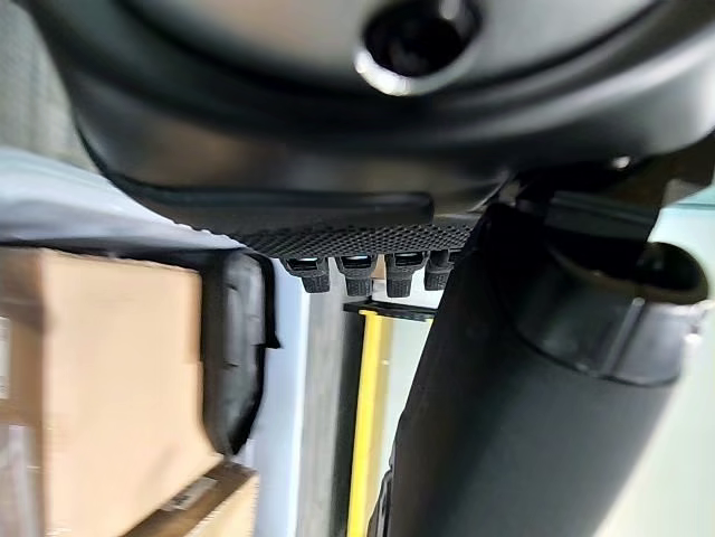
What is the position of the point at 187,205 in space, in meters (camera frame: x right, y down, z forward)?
(-0.034, -0.014, 0.063)

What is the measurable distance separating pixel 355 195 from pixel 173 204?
3.4 centimetres

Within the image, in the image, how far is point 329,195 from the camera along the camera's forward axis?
59 millimetres

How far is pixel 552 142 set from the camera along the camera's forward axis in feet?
0.163

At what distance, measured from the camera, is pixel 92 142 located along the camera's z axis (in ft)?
0.181

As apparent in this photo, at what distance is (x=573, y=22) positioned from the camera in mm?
38

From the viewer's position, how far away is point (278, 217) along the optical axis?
6.5 centimetres

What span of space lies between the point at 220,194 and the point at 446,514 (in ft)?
0.240

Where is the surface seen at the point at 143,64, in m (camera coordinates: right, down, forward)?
(-0.030, -0.029, 0.045)

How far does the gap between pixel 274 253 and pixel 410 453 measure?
63 millimetres

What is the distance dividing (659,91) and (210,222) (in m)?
0.075

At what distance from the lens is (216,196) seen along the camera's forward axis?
61 millimetres

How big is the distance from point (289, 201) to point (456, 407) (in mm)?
47

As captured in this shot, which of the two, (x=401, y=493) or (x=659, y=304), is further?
(x=401, y=493)

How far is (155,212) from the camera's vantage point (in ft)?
0.214

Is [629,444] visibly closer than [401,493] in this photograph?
Yes

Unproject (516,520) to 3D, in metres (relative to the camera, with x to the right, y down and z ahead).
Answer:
(0.026, 0.043, 0.062)

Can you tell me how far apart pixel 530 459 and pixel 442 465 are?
1.6 centimetres

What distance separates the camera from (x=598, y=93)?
0.144 ft

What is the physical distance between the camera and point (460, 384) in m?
0.060
